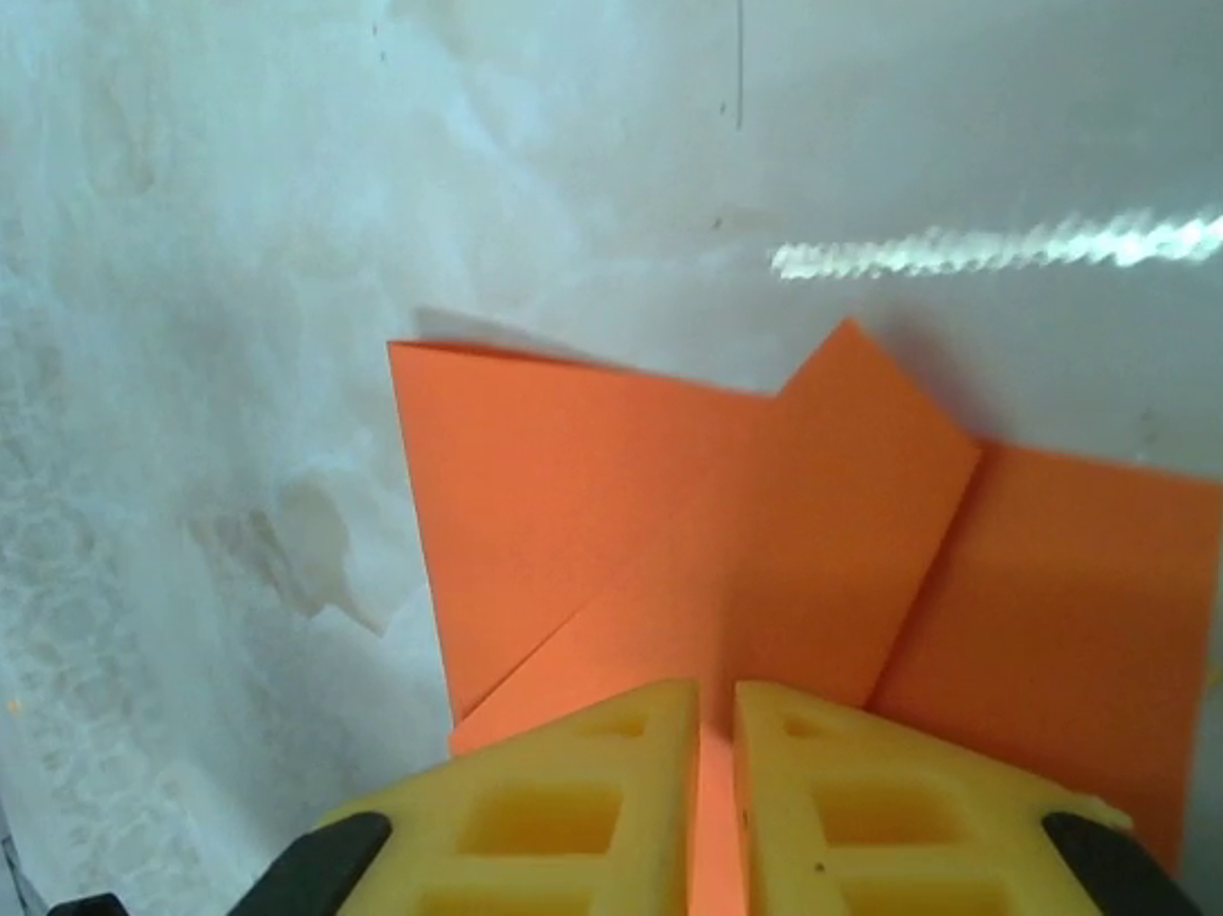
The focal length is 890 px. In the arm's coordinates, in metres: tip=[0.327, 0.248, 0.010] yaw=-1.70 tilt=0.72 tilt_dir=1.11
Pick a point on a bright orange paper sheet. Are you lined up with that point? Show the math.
Bright orange paper sheet: pixel (672, 513)
Spot straight below the gripper: (741, 706)
Gap right in the picture ≈ -0.007 m
Gap up in the picture ≈ 0.021 m
Picture right, in the arm's axes = (cos(yaw), sin(yaw)) = (cos(-1.70), sin(-1.70)) = (-0.129, -0.992)
Picture up, in the arm's axes = (-sin(yaw), cos(yaw)) = (0.992, -0.129)
Move = gap right × picture right + gap up × picture up = -0.007 × (-0.129, -0.992) + 0.021 × (0.992, -0.129) = (0.022, 0.004) m
Goal = tip + move = (0.327, 0.248) + (0.022, 0.004) = (0.349, 0.252) m
Length of the move = √(0.022² + 0.004²) = 0.022 m
Lined up (within 0.02 m)? 0.022 ≥ 0.02, so no
